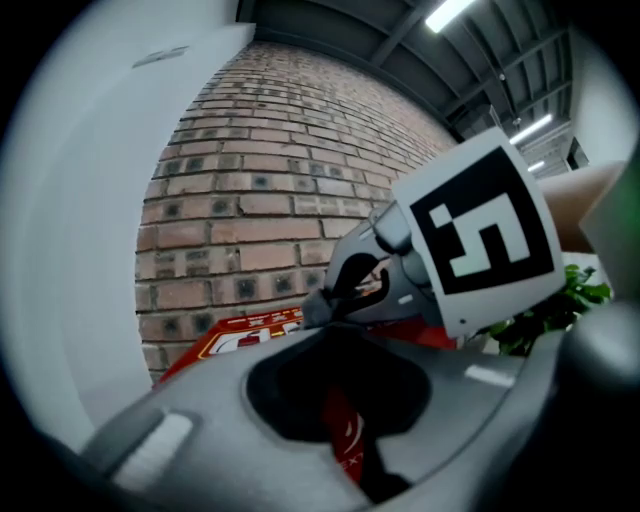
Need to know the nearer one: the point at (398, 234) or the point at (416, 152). the point at (398, 234)
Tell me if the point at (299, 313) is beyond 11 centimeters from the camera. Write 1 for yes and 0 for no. 1
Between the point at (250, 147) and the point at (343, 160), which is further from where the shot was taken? the point at (343, 160)
